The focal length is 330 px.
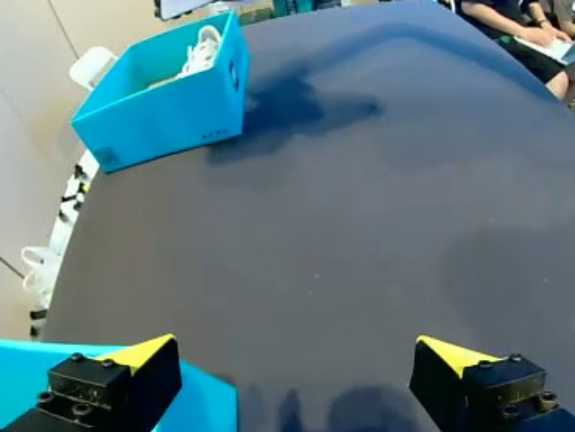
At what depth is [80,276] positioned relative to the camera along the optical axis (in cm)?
44.4

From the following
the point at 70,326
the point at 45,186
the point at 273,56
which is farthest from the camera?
the point at 45,186

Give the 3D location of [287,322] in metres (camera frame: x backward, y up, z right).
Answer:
(-0.339, -0.113, 0.000)

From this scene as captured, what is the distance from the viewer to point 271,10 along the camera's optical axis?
187.8cm

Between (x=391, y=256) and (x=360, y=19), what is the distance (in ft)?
2.609

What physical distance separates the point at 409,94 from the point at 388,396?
0.500m

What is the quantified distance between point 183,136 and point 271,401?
0.449m

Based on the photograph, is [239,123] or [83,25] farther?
[83,25]

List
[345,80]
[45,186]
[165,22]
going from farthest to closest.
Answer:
1. [165,22]
2. [45,186]
3. [345,80]

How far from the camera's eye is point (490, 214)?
14.20 inches

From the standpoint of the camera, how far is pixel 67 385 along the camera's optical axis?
60 millimetres

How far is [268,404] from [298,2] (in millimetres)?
1928

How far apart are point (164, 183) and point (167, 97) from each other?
0.144 metres

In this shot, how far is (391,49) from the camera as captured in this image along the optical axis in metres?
0.675

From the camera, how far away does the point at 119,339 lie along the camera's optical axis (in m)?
0.363

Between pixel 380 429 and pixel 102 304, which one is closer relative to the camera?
pixel 380 429

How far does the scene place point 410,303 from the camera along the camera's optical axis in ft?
1.051

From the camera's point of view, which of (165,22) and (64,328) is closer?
(64,328)

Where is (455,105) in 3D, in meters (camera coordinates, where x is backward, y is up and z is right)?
(-0.504, 0.196, 0.295)

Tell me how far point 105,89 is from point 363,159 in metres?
0.570

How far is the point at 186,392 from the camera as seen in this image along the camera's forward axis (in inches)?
8.31

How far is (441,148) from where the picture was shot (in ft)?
1.463

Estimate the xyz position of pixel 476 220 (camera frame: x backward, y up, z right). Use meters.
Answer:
(-0.361, -0.006, 0.233)
